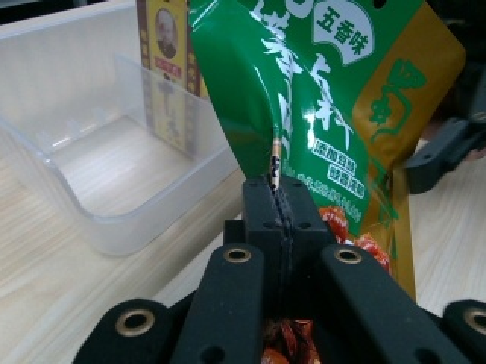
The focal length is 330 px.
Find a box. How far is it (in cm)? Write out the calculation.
Position in the image: (49, 79)
Edges: (29, 29), (173, 221)
Span in the image = √((173 - 29)² + (221 - 29)²) = 240 px
Physical span ≈ 16.2 cm
Depth = focal length · physical span / span in the image = 330 · 16.2 / 240 = 22.3 cm
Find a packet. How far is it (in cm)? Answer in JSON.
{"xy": [331, 72], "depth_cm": 14.7}
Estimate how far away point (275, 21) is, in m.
0.13
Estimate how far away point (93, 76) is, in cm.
27.2
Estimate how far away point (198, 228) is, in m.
0.24
